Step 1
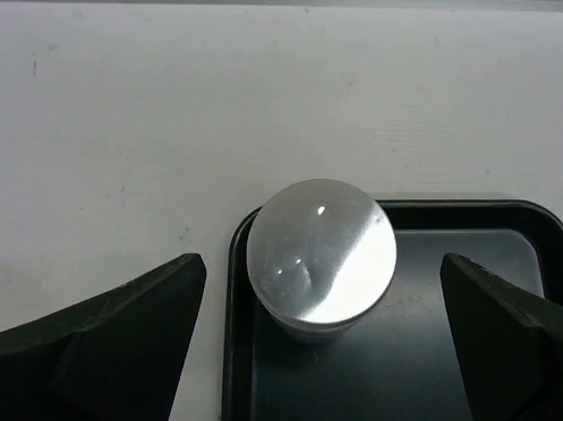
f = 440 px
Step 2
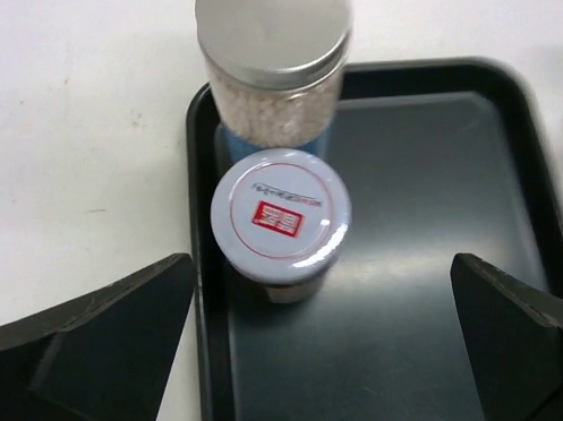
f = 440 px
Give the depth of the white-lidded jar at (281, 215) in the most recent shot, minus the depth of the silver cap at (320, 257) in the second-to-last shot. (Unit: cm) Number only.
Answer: 2.9
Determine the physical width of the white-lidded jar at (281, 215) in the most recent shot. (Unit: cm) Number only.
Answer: 6.3
